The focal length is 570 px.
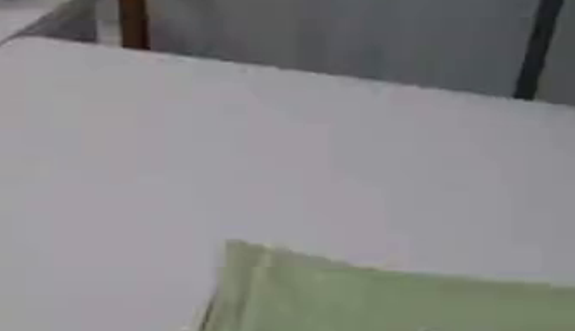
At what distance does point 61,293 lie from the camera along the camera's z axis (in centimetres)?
29.6

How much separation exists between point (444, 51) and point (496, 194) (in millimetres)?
1475

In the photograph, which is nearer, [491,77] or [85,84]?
[85,84]

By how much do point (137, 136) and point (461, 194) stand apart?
247 mm

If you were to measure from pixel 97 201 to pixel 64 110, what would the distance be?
0.140 m

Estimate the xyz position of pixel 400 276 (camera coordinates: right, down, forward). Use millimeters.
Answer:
(66, 65, 329)

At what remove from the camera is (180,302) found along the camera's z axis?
0.298m

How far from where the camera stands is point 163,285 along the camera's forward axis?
1.008 ft

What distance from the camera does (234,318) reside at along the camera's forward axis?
29.1cm

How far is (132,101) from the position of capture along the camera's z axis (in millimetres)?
495

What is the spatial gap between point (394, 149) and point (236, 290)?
20.2 cm

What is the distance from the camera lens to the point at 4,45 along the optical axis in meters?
0.587

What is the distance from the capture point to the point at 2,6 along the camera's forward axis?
0.695m

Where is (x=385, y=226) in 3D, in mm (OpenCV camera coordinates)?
(63, 40, 370)

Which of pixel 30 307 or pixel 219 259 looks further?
pixel 219 259

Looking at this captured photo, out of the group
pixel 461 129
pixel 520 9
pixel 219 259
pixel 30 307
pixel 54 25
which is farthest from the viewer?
pixel 520 9

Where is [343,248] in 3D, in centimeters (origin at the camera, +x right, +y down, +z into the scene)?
(3.4, 5.1, 34.7)

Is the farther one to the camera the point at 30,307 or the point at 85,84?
the point at 85,84

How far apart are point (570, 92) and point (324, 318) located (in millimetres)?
1757

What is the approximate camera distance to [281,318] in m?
0.293

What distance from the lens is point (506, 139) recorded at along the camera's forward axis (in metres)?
0.485

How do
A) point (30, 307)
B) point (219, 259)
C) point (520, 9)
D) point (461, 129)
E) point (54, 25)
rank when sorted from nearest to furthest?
point (30, 307) < point (219, 259) < point (461, 129) < point (54, 25) < point (520, 9)

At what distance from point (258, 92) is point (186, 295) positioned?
26.7 centimetres
